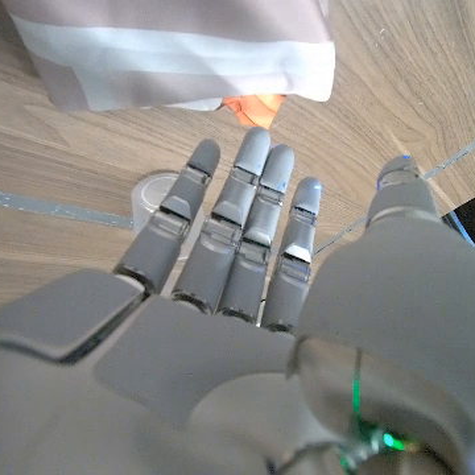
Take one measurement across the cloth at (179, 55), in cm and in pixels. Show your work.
Actual size ~ 17.1 cm
Endpoints: (31, 55), (334, 55)
Size in pixels = 334 - 31 = 303 px
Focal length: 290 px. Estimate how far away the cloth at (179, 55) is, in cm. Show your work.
Depth = focal length * actual size / size in pixels = 290 * 17.1 / 303 = 16.4 cm
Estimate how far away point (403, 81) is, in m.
0.284
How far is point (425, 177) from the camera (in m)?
0.461
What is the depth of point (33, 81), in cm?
18.9
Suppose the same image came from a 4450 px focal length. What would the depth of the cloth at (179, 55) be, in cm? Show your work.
Depth = focal length * actual size / size in pixels = 4450 * 17.1 / 303 = 251.1 cm
